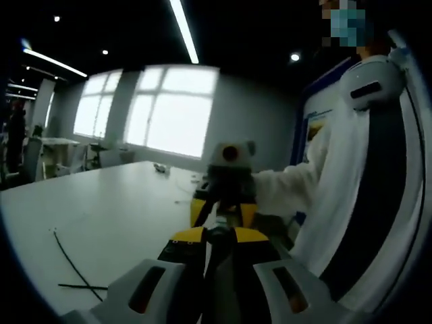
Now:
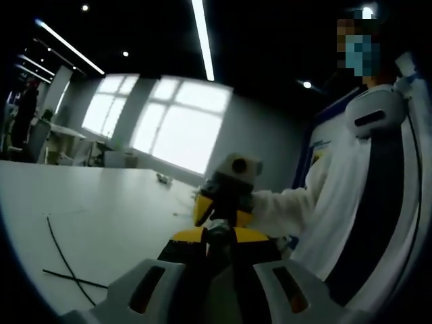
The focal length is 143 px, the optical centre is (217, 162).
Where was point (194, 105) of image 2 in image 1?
[181, 90]
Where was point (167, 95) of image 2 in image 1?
[154, 84]
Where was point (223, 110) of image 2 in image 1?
[211, 91]
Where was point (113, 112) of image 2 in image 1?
[101, 112]
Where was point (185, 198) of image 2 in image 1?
[185, 184]
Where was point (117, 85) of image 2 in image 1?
[101, 84]
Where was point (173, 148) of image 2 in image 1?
[166, 136]
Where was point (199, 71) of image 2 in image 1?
[182, 55]
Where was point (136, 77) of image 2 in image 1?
[119, 72]
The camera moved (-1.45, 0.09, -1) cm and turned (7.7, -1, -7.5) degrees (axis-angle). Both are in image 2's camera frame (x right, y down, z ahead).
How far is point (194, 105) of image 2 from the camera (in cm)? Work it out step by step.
In image 1: (181, 90)
Lens distortion: too large to triangulate
Depth by eye ≈ 252.3 cm
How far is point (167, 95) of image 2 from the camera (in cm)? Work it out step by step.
In image 1: (154, 84)
Lens distortion: too large to triangulate
Depth by eye ≈ 255.5 cm
